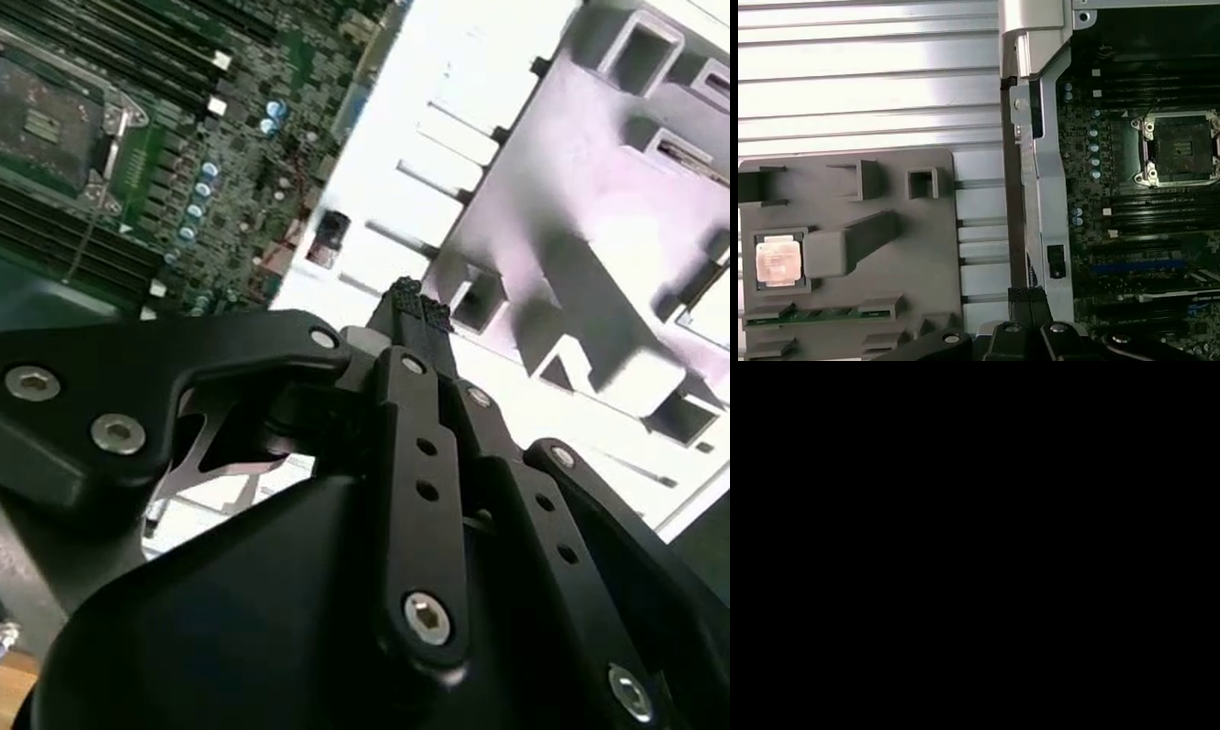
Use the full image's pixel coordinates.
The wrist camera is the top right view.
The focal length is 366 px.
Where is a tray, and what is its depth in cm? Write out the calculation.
Location: (896, 256)
Edge pixels: (743, 265), (958, 250)
Size in pixels = √((958 − 743)² + (265 − 250)²) = 216 px
Real size ≈ 22.0 cm
Depth = focal length × real size ÷ size in pixels = 366 × 22.0 ÷ 216 = 37.3 cm
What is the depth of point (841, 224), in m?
0.372
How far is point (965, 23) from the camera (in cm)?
38.8
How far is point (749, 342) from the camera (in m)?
0.364
